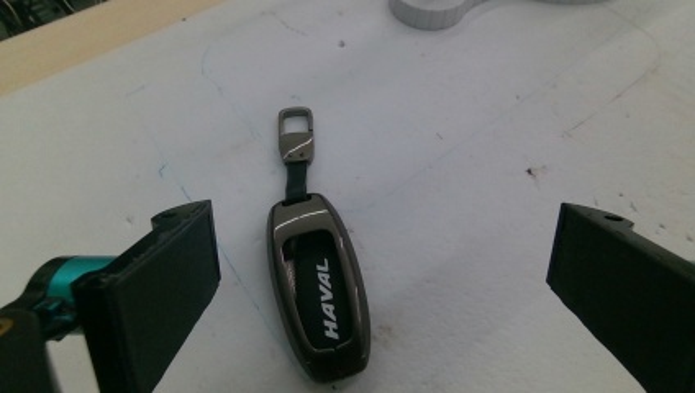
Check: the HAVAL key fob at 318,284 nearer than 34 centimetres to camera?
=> Yes.
